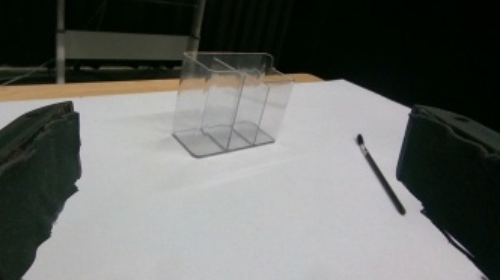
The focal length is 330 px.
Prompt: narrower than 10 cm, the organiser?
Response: no

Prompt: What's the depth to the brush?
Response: about 39.0 cm

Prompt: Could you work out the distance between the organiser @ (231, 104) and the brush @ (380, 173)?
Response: about 20.4 cm

